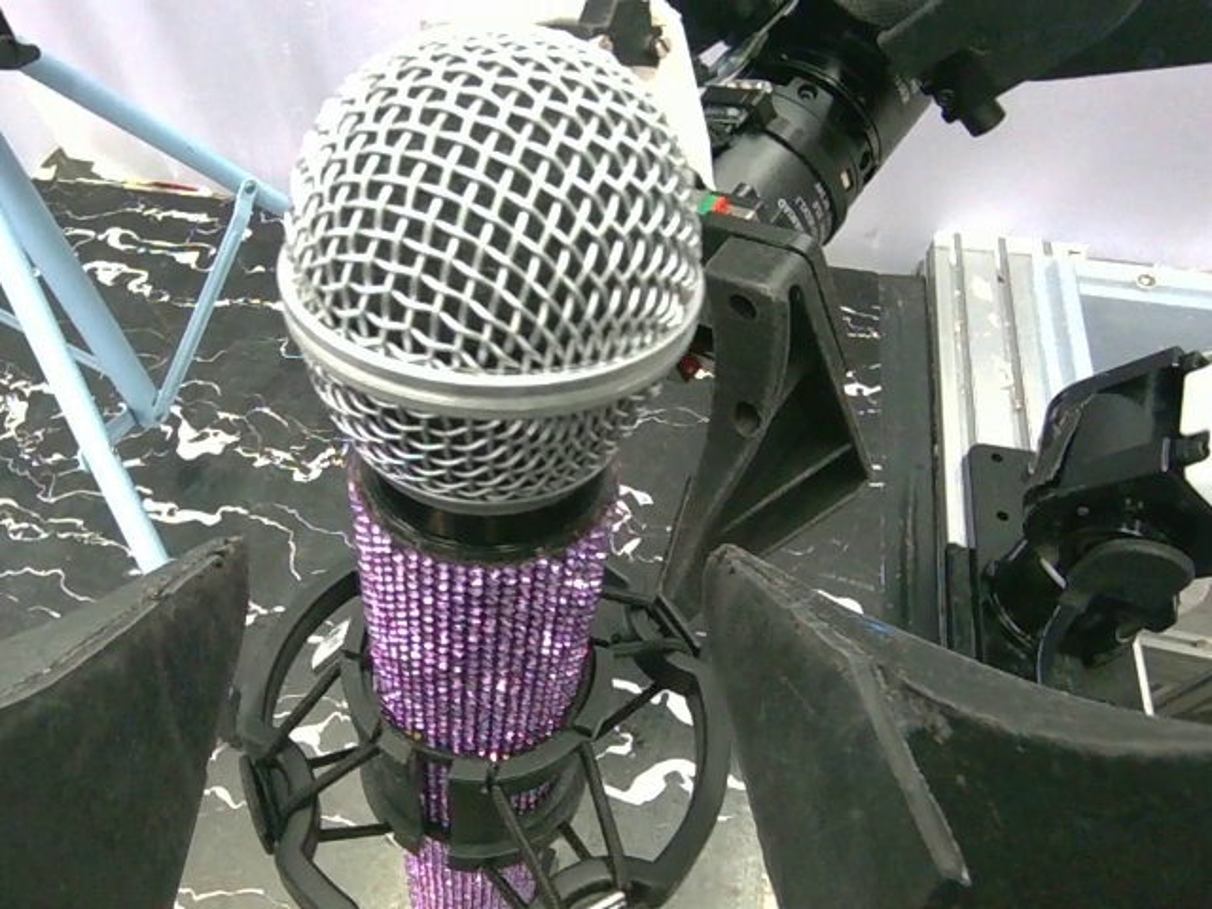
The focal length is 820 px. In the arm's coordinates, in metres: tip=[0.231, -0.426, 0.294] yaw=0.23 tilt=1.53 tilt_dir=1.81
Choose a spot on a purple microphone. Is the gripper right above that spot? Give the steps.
Purple microphone: pixel (493, 285)
Going straight down, the gripper lands at: (472, 559)
Offset right in the picture ≈ 0.007 m
Offset up in the picture ≈ -0.013 m, after correcting for the viewing angle (in raw pixels, the point is above the landing spot)
Picture right, in the arm's axes = (cos(yaw), sin(yaw)) = (cos(0.23), sin(0.23)) = (0.974, 0.228)
Picture up, in the arm's axes = (-sin(yaw), cos(yaw)) = (-0.228, 0.974)
Move = offset right × picture right + offset up × picture up = 0.007 × (0.974, 0.228) + (-0.013) × (-0.228, 0.974) = (0.010, -0.011) m
Goal = tip + move = (0.231, -0.426) + (0.010, -0.011) = (0.241, -0.437) m
Length of the move = √(0.010² + (-0.011)²) = 0.015 m
Lined up (within 0.02 m)? 0.015 < 0.02, so yes
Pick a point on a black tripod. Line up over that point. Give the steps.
Black tripod: pixel (290, 781)
Going straight down, the gripper lands at: (472, 559)
Offset right in the picture ≈ -0.037 m
Offset up in the picture ≈ -0.031 m
Picture right, in the arm's axes = (cos(yaw), sin(yaw)) = (cos(0.23), sin(0.23)) = (0.974, 0.228)
Picture up, in the arm's axes = (-sin(yaw), cos(yaw)) = (-0.228, 0.974)
Move = offset right × picture right + offset up × picture up = -0.037 × (0.974, 0.228) + (-0.031) × (-0.228, 0.974) = (-0.029, -0.039) m
Goal = tip + move = (0.231, -0.426) + (-0.029, -0.039) = (0.202, -0.465) m
Length of the move = √((-0.029)² + (-0.039)²) = 0.049 m
Lined up to begin with (within 0.02 m)? 0.049 ≥ 0.02, so no
